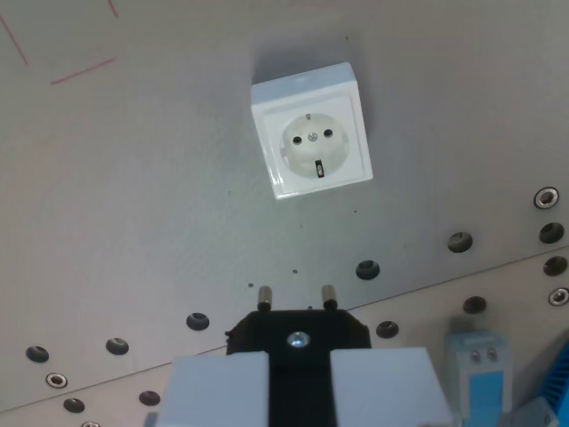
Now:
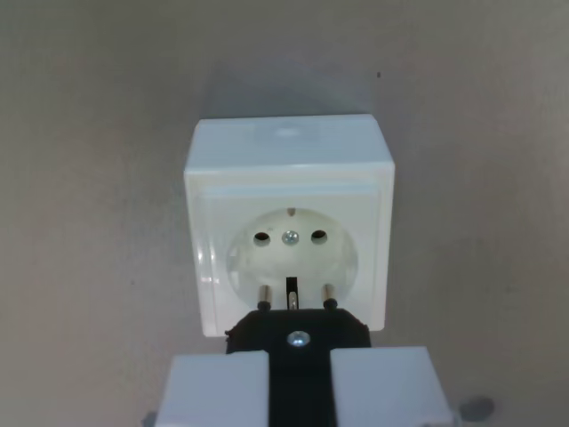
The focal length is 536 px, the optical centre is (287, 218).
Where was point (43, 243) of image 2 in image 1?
[176, 175]
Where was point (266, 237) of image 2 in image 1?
[299, 140]
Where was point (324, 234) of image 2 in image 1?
[330, 131]
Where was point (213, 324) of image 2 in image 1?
[279, 189]
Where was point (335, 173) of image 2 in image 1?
[327, 92]
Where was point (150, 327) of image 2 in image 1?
[244, 219]
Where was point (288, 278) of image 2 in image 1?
[316, 161]
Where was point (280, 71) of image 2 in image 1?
[291, 47]
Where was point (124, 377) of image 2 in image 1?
[233, 256]
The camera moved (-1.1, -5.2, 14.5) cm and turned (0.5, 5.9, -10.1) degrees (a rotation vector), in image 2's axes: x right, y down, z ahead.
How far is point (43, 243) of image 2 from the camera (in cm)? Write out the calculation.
Match in image 1: (176, 175)
Lens distortion: small
With the camera's turn undone = (176, 175) rotated by (-0.5, -5.9, 10.1) degrees = (127, 154)
Parallax in y = 154 − 243 = -89 px
Pixels from centre = 154 − 218 = -64 px
Depth = (focal length × move down − pixels from centre × move ahead) / parallax = (536 × (-5.2) − (-64) × 14.5) / (-89) = (-2787.2 − (-928)) / (-89) = -1859.2 / (-89) = 20.9 cm
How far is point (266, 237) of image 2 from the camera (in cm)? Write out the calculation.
Match in image 1: (299, 140)
Lens distortion: small
With the camera's turn undone = (299, 140) rotated by (-0.5, -5.9, 10.1) degrees = (257, 143)
Parallax in y = 143 − 237 = -94 px
Pixels from centre = 143 − 218 = -75 px
Depth = (focal length × move down − pixels from centre × move ahead) / parallax = (536 × (-5.2) − (-75) × 14.5) / (-94) = (-2787.2 − (-1087.5)) / (-94) = -1699.7 / (-94) = 18.1 cm
